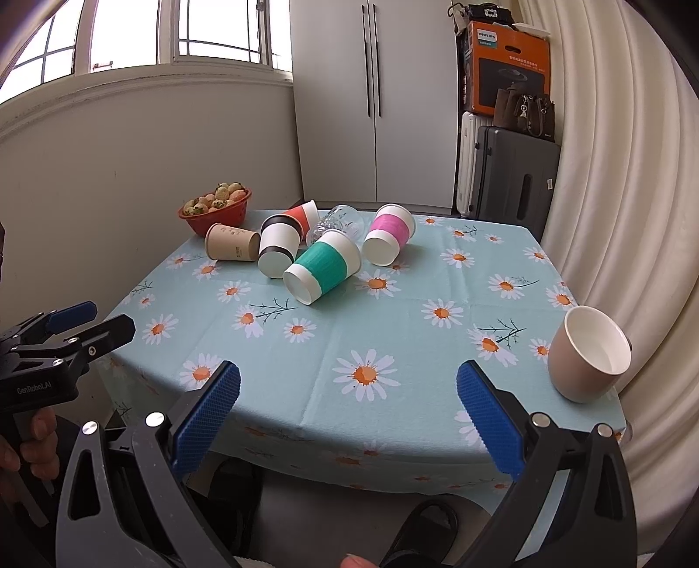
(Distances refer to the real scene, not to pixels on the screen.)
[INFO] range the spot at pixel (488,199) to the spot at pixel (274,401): 119.8 centimetres.
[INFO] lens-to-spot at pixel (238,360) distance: 28.2 centimetres.
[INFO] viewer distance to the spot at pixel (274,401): 24.1 centimetres.
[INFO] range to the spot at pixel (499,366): 25.2 centimetres.
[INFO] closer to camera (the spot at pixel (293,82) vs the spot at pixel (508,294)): The spot at pixel (508,294).
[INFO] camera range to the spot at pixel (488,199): 104.6 centimetres.
